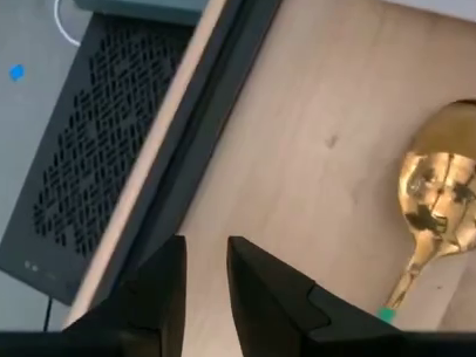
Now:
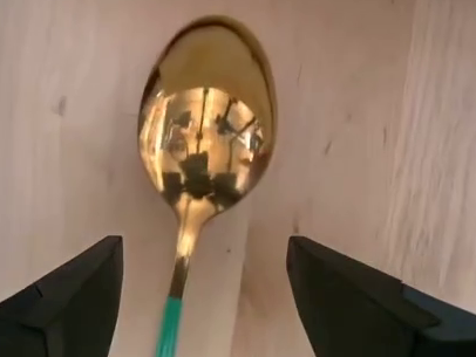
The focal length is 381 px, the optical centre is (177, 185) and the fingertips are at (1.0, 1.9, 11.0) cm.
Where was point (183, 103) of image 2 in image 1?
[430, 162]
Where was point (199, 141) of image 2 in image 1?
[439, 195]
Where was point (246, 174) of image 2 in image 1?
out of view
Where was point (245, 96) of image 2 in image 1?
out of view
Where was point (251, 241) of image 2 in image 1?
[460, 284]
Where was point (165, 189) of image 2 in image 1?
[409, 223]
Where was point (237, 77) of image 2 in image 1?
out of view
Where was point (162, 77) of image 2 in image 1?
[418, 139]
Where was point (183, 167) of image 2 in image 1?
[419, 211]
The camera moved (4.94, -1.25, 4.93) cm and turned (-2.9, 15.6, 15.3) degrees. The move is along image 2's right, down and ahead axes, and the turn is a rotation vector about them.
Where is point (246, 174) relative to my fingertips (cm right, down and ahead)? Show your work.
In image 1: out of view, so can't triangulate
Depth ≈ 11.3 cm
Right of the camera = (x − centre x) × depth / focal length = (246 − 177) × 11.3 / 381 = 2.0 cm
Down from the camera = (y − centre y) × depth / focal length = (174 − 185) × 11.3 / 381 = -0.3 cm
Offset = (right, down, depth) − fingertips = (2.0, -0.3, 11.3) − (1.0, 1.9, 11.0) = (1.0, -2.2, 0.3) cm
Would closing now pinch that exact spot? no
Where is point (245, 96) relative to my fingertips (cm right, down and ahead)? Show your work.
In image 1: out of view, so can't triangulate
Depth ≈ 11.5 cm
Right of the camera = (x − centre x) × depth / focal length = (245 − 177) × 11.5 / 381 = 2.1 cm
Down from the camera = (y − centre y) × depth / focal length = (96 − 185) × 11.5 / 381 = -2.7 cm
Offset = (right, down, depth) − fingertips = (2.1, -2.7, 11.5) − (1.0, 1.9, 11.0) = (1.1, -4.6, 0.5) cm
Would closing now pinch that exact spot? no
